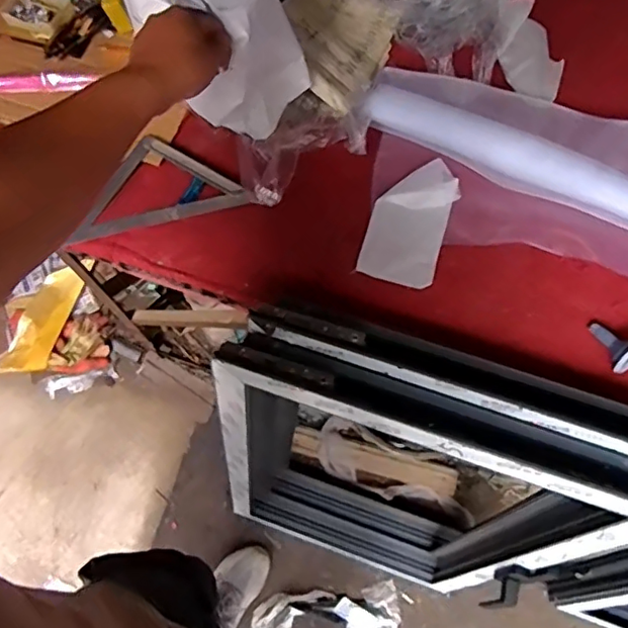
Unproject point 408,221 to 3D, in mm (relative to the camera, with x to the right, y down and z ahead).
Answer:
(133, -131, 818)

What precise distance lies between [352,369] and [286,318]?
10.0 cm

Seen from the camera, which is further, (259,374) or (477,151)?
(477,151)

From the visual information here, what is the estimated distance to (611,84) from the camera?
91.1cm

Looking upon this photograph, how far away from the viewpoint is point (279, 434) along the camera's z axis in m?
1.22

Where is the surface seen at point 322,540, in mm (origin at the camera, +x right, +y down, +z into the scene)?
(18, 539, 1442)

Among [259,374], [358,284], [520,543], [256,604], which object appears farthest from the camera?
[256,604]

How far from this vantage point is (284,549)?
1.45 metres

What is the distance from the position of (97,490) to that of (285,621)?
0.56 m

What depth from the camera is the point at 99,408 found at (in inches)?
61.28

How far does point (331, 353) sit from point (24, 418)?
1.17 m

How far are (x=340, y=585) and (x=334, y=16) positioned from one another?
123.5cm

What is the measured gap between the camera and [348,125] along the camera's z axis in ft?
2.70

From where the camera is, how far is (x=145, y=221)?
81.9 cm

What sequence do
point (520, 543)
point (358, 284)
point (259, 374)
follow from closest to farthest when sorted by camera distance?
1. point (259, 374)
2. point (358, 284)
3. point (520, 543)

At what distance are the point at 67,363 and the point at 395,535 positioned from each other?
0.95 metres

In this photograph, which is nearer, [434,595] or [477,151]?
[477,151]

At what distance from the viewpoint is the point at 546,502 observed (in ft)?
3.01

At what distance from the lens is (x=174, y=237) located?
32.17 inches

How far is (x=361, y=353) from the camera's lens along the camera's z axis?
2.301 ft

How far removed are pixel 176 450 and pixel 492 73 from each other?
3.786ft

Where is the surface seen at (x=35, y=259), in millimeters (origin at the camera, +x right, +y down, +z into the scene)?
(-208, -41, 428)

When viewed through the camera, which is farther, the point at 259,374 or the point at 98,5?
the point at 98,5
